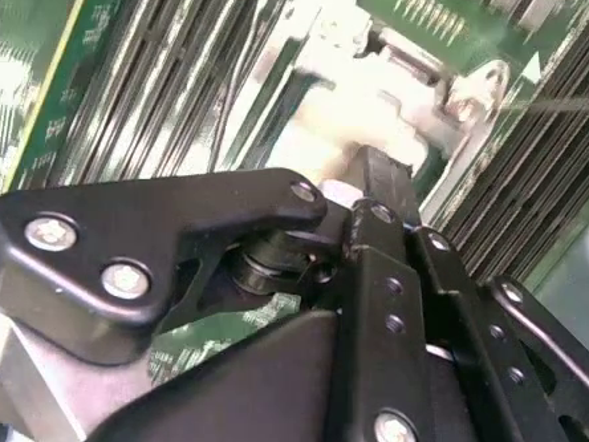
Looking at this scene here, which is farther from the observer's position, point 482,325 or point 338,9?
point 338,9

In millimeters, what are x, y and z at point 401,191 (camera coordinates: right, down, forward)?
(30, -8, 147)

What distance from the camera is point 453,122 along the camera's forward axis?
162 millimetres

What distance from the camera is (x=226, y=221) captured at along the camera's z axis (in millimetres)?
93

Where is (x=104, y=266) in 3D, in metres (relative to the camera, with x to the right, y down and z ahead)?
(-0.025, 0.006, 0.070)

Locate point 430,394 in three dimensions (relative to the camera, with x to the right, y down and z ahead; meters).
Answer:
(0.019, 0.024, 0.071)

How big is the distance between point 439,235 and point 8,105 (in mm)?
132

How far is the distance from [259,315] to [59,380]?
132 mm

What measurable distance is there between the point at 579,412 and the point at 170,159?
0.131m

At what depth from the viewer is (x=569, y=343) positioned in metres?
0.107

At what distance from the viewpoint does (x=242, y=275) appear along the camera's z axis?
0.110 meters

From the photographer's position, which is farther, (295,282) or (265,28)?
(265,28)

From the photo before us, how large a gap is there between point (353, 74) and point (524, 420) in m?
0.109

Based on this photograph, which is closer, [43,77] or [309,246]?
[309,246]

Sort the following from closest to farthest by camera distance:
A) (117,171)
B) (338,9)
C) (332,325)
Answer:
(332,325)
(338,9)
(117,171)

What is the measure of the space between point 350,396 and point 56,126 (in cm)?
12.0

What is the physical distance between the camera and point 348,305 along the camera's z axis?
85mm

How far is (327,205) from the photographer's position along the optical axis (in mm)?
124

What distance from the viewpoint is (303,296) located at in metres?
0.115

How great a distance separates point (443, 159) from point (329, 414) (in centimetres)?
11.8

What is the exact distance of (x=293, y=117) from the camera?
158mm

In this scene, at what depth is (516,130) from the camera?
16.6 cm

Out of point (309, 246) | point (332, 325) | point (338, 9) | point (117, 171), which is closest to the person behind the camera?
point (332, 325)
